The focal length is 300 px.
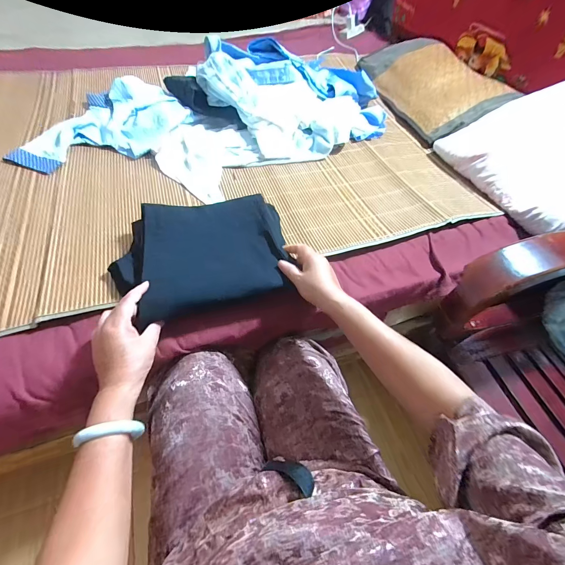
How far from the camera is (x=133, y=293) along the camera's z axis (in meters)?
0.437

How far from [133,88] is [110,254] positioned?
2.094ft

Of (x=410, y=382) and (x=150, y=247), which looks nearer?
(x=410, y=382)

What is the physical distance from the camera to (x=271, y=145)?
0.808 meters

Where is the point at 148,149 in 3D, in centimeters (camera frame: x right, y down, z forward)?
(-34.5, -34.1, 77.8)

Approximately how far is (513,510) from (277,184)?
70.4cm

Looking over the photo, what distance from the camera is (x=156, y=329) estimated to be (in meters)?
0.458

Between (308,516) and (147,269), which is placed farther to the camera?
(147,269)

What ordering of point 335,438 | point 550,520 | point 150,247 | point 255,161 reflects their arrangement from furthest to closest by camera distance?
point 255,161, point 150,247, point 335,438, point 550,520

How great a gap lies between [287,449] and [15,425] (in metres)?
0.403

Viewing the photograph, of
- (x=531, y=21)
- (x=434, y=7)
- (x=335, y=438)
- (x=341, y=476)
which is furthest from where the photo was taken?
(x=434, y=7)

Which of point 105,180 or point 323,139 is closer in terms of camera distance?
point 105,180

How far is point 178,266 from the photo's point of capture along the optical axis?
1.754 feet

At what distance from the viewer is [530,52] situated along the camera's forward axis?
954 mm

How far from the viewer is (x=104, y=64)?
3.512ft

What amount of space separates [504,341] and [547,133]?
0.569 meters

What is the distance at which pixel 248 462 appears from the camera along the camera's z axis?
47.5 centimetres

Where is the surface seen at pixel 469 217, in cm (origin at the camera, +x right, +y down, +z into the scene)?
(43.3, -15.0, 70.3)

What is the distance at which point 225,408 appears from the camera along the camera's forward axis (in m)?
0.481

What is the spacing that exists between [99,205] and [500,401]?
92.2cm

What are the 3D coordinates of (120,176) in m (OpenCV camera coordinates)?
(-0.387, -0.254, 0.724)

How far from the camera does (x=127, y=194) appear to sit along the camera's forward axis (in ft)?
2.259

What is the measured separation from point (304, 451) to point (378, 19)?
208.4 centimetres
